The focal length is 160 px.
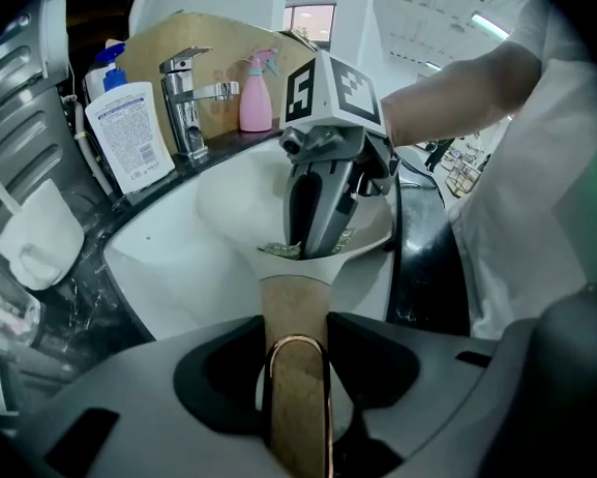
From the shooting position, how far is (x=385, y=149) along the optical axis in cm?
12.3

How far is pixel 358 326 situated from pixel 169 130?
393 mm

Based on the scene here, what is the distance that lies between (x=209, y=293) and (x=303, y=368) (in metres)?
0.146

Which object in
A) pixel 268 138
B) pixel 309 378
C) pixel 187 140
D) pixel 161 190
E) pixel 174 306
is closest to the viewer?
pixel 309 378

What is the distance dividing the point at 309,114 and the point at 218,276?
0.200 m

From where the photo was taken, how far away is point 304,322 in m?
0.102

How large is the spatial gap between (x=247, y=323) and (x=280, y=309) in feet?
0.079

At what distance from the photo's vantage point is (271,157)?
0.313 meters

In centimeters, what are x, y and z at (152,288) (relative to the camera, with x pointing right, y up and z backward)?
(-18.9, -6.4, -15.2)

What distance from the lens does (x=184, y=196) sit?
0.208 m

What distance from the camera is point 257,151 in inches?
12.25

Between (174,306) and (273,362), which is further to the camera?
(174,306)

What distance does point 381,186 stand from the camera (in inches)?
6.76

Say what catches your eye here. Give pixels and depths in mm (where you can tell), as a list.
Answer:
- tan handle (293,295): 106 mm
- tap (181,103)
- pan handle (295,321): 90 mm

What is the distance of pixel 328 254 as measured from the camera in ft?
0.494

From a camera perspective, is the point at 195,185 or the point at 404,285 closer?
the point at 404,285

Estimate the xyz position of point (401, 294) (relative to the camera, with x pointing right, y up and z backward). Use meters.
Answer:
(0.086, -0.045, -0.113)

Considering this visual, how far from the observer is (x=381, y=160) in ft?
0.409
